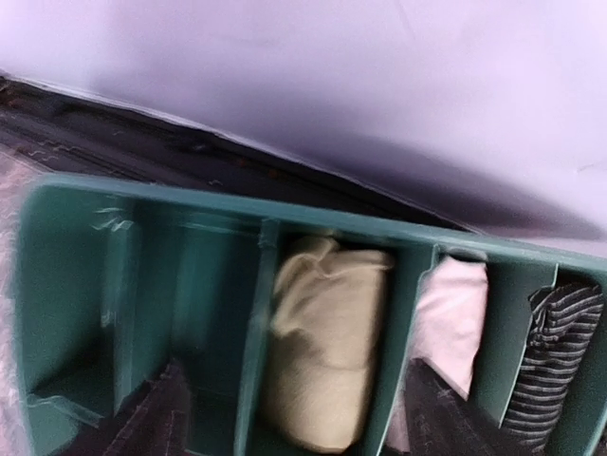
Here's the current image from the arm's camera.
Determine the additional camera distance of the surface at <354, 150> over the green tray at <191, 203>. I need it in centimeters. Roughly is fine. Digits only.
6
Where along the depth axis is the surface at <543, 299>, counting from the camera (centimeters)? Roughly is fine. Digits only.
11
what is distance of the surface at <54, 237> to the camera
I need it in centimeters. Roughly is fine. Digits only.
13
